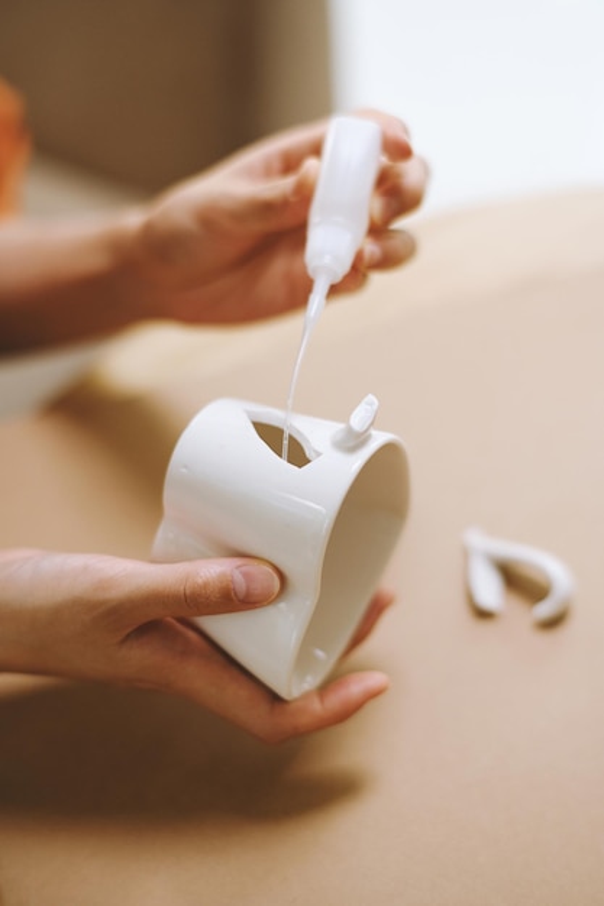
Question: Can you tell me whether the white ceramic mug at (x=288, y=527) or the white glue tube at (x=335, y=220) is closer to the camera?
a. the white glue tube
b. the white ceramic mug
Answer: b.

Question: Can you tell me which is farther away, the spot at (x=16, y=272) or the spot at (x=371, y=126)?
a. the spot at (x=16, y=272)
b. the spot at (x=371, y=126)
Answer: a.

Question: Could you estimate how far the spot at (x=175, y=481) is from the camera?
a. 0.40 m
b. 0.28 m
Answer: a.

